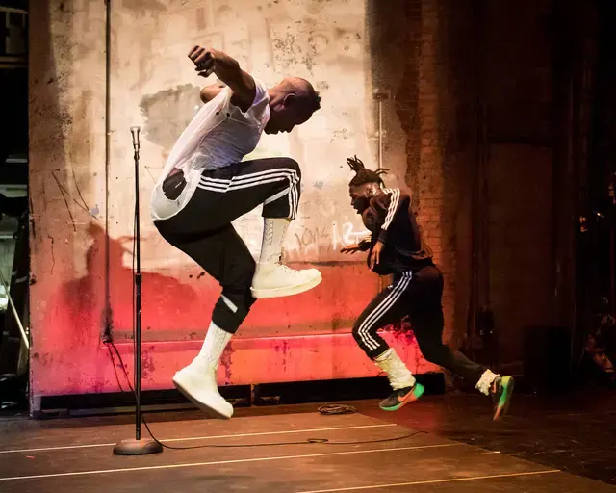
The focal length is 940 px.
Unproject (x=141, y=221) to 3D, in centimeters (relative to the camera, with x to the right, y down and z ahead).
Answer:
(-160, -24, 903)

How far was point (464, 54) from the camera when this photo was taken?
32.8 feet

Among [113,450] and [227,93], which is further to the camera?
[113,450]

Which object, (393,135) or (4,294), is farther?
(4,294)

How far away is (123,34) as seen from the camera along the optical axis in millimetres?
8961

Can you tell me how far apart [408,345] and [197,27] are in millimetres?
3874

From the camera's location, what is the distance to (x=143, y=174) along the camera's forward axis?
9031 millimetres

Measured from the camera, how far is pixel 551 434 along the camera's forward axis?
296 inches

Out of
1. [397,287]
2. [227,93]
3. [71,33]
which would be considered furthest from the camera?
[71,33]

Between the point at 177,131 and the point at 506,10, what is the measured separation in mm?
3810

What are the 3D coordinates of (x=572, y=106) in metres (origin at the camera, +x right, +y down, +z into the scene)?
(2.87, -1.52, 10.21)

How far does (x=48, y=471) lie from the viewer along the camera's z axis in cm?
627

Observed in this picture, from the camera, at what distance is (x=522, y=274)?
403 inches

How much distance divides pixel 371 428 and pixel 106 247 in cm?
310

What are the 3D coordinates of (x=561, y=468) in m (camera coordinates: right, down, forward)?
(1.70, 1.48, 6.29)

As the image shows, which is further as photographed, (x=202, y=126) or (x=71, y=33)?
(x=71, y=33)

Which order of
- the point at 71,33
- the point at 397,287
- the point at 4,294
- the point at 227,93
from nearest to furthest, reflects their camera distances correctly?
the point at 227,93 → the point at 397,287 → the point at 71,33 → the point at 4,294

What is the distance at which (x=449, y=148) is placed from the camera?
32.8 feet

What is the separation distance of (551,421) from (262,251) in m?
4.84

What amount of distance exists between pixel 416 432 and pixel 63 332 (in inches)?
140

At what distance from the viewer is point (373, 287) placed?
973 cm

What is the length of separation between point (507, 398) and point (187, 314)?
3930 millimetres

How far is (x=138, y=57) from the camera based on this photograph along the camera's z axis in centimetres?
901
